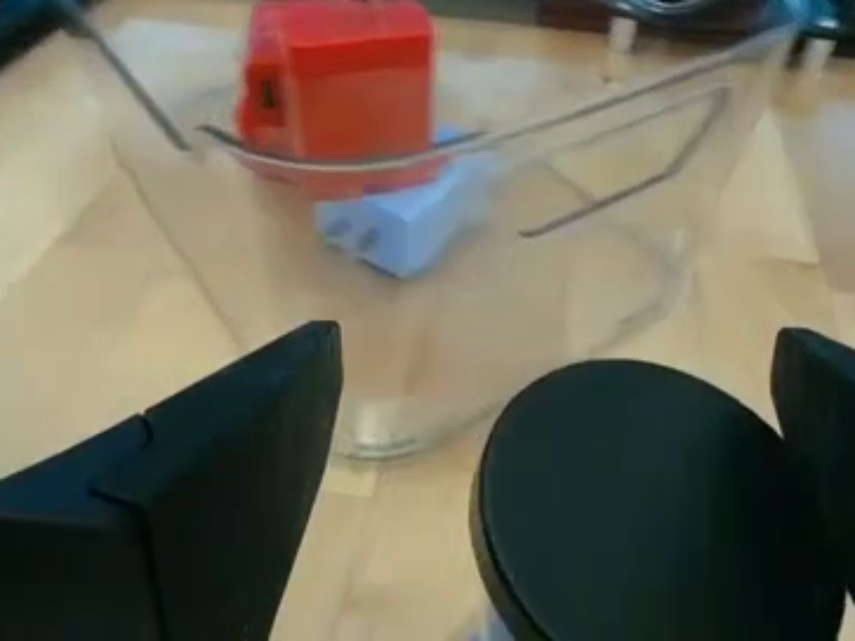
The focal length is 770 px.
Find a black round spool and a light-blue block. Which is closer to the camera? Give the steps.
Black round spool: pixel (630, 486), depth ≈ 9.5 cm
Light-blue block: pixel (394, 222), depth ≈ 25.9 cm
Depths: 9.5 < 25.9
Closer: black round spool
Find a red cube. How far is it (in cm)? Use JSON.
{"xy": [340, 81], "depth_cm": 23.2}
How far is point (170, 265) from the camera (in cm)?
27.2
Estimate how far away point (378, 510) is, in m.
0.201
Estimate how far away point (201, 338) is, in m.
0.245
